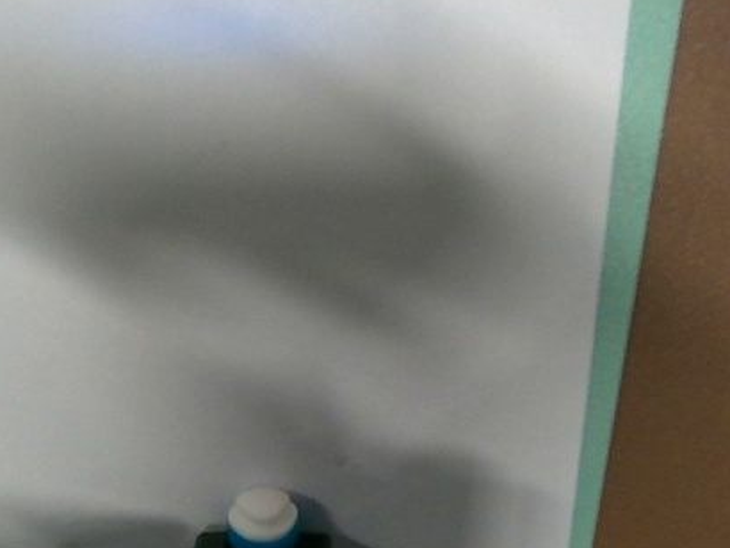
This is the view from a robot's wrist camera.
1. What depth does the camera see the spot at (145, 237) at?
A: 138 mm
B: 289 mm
A
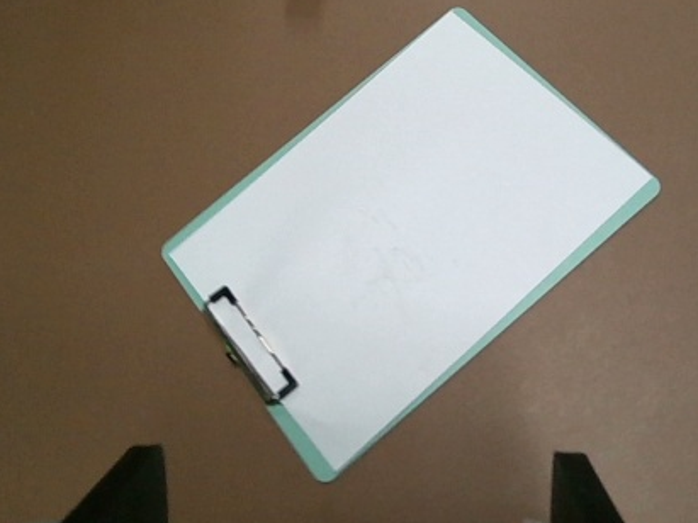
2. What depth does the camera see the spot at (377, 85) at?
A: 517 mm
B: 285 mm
A
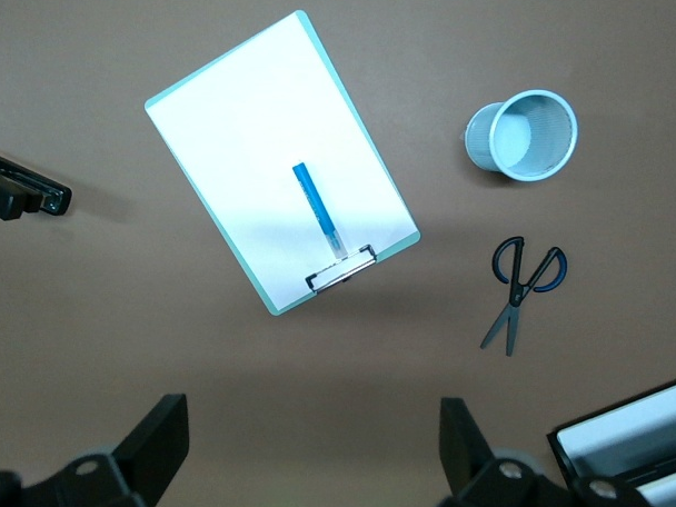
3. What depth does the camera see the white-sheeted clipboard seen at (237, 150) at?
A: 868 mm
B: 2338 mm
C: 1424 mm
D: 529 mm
D
